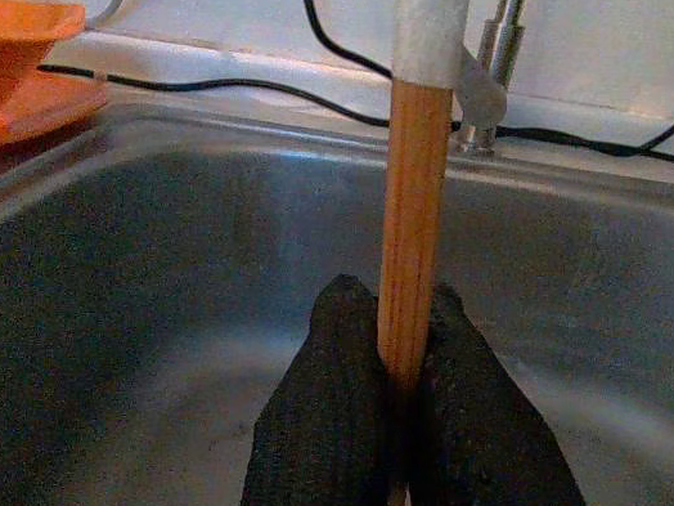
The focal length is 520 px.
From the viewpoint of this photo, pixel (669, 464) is 14.1 inches away.
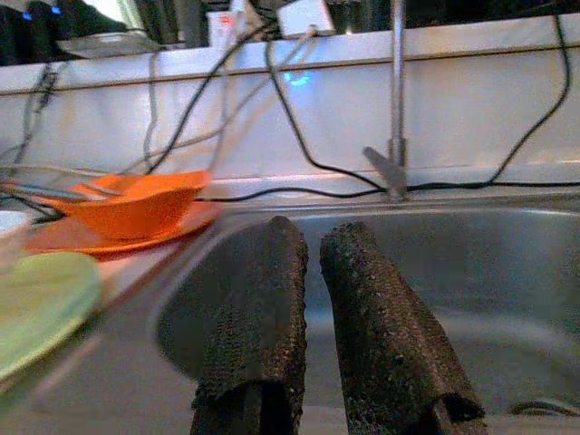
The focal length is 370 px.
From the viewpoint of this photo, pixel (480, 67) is 20.4 inches away.
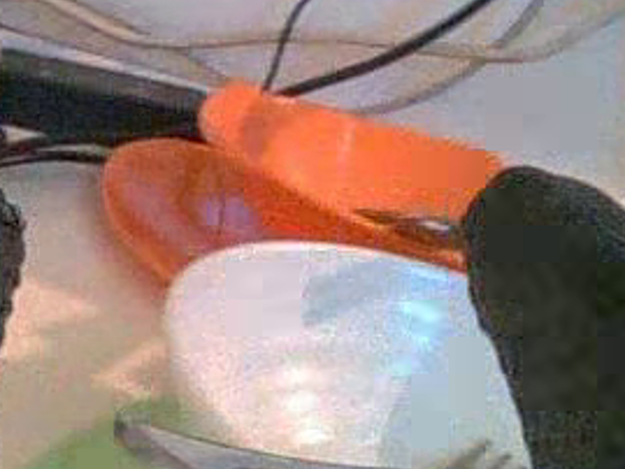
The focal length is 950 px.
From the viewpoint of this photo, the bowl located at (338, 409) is 10.7 inches away.
